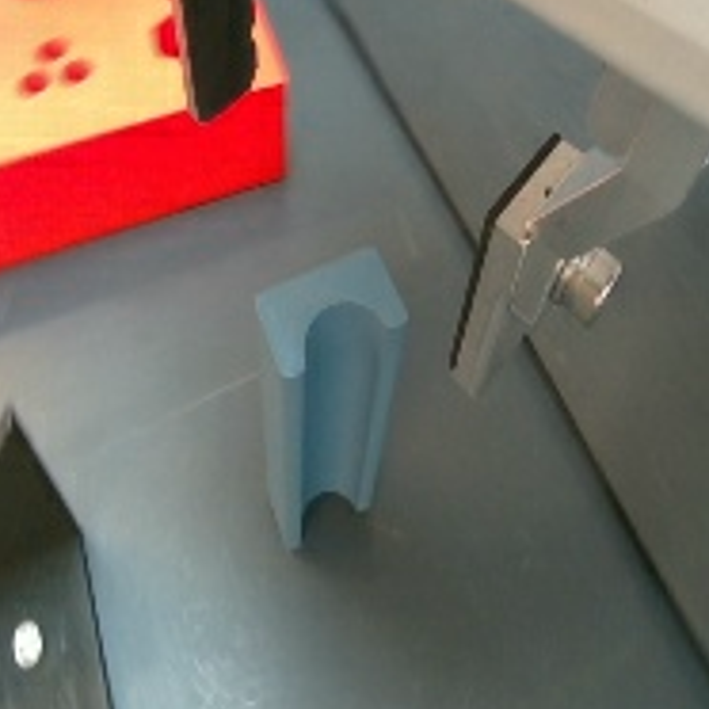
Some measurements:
The real-world distance between the point at column 405, row 375 and the point at column 489, row 489 is approximately 5.3 cm.
The real-world distance between the point at column 5, row 333 and the point at column 546, row 51 is approximately 28.0 cm.
The real-world distance between the point at column 646, row 508 and the point at column 402, row 611 is approximately 10.2 cm.
Relative to the camera, the point at column 5, row 333 sits at a depth of 27.0 cm.
